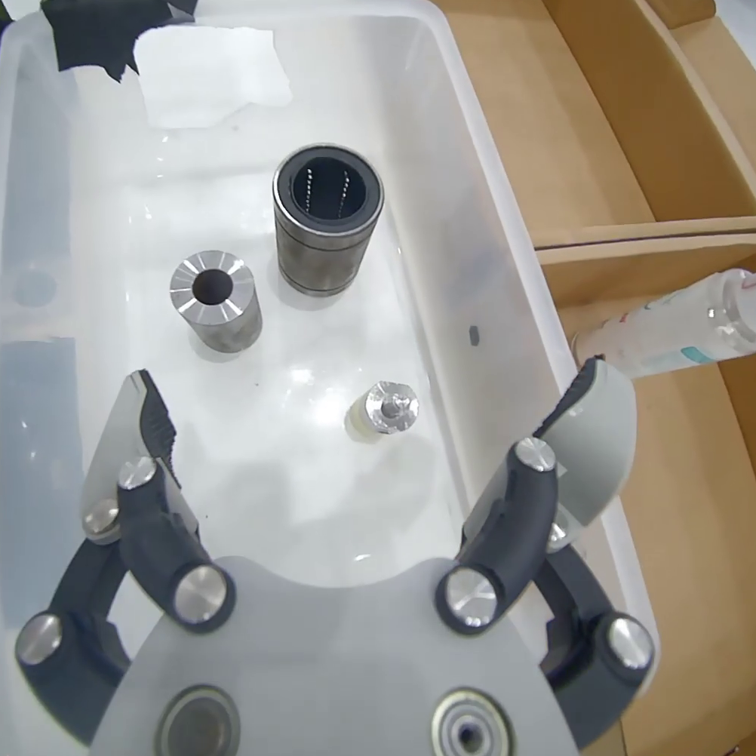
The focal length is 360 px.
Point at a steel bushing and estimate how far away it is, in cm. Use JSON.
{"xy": [213, 298], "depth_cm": 17.8}
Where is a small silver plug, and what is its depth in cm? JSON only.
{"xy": [384, 409], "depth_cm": 16.4}
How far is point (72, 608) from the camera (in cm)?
6.8
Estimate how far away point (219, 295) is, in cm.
17.7
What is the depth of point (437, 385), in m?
0.217
